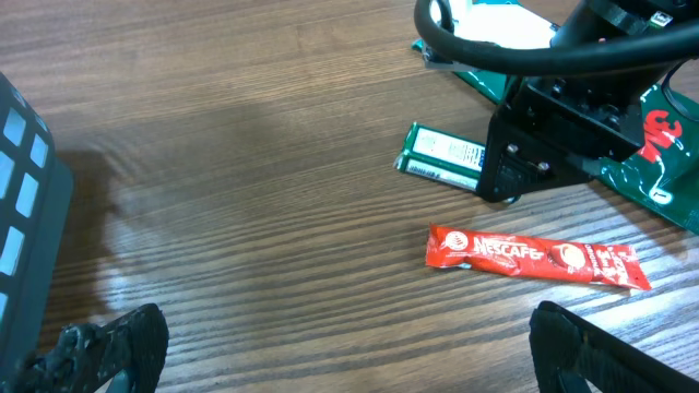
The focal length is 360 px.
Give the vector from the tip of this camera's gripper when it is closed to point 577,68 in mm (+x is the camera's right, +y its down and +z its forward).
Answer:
(80, -79, 27)

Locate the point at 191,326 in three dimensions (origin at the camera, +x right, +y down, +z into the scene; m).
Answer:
(-0.102, 0.083, 0.226)

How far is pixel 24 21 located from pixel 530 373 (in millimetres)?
560

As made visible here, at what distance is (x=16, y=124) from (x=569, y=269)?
0.366m

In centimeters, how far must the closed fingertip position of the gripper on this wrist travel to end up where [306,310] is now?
14.6

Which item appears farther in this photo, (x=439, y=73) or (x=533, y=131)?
(x=439, y=73)

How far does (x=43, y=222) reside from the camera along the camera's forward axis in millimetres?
229

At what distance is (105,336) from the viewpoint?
2.92 inches

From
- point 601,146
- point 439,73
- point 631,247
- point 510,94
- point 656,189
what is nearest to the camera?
point 601,146

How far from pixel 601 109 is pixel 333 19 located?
29.2 centimetres

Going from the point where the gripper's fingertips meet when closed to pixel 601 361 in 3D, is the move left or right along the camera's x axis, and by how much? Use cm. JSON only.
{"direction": "right", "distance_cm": 4.9}

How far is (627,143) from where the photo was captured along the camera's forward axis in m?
0.169

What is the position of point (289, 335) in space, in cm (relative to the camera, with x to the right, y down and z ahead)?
(-3.9, 8.8, 22.5)

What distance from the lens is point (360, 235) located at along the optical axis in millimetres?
260

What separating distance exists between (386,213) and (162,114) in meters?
0.215

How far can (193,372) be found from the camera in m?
0.213

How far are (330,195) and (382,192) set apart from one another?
0.134 feet

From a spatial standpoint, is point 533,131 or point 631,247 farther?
point 631,247

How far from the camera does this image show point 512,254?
247 mm

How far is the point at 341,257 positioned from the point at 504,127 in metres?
0.135

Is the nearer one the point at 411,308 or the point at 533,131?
the point at 533,131

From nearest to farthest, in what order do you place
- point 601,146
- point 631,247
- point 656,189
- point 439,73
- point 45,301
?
point 601,146
point 45,301
point 631,247
point 656,189
point 439,73

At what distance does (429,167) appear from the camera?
0.889 ft

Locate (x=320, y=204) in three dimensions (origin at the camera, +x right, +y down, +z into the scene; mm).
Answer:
(-24, 5, 271)

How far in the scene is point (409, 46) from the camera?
362 millimetres

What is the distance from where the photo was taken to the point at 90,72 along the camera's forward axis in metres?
0.334

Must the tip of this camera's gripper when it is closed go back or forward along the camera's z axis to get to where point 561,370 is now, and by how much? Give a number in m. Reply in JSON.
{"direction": "back", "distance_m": 0.019}
